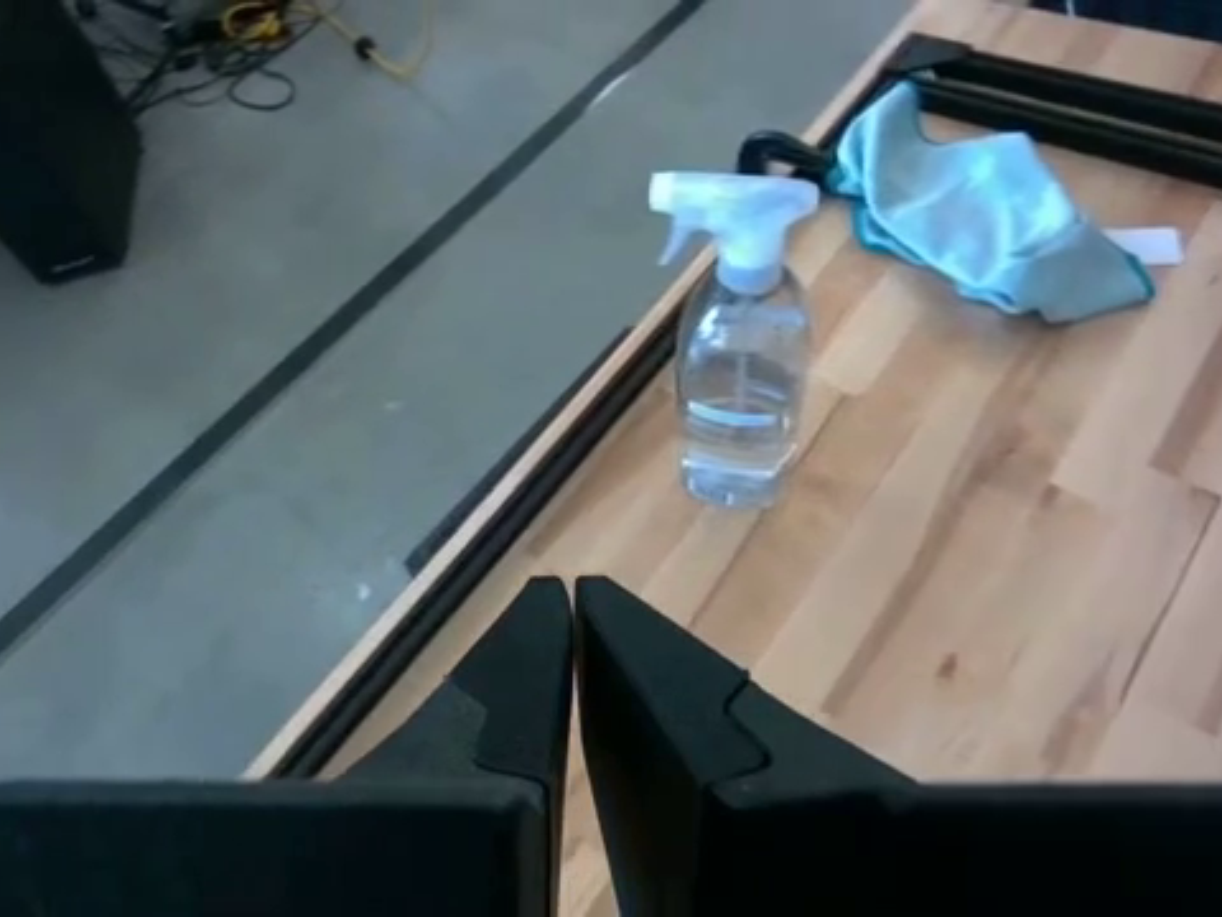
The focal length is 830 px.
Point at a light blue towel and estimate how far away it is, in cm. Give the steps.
Pixel: (966, 207)
Edge pixels: (843, 137), (1151, 295)
Apparent span = √((1151 - 843)² + (295 - 137)²) = 346 px
True span ≈ 26.4 cm
Depth = focal length · true span / apparent span = 830 · 26.4 / 346 = 63.3 cm
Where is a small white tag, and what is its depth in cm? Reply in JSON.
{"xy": [1154, 243], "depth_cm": 63.4}
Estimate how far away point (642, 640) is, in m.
0.084
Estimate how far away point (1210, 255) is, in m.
0.620
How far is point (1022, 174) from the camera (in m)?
0.653
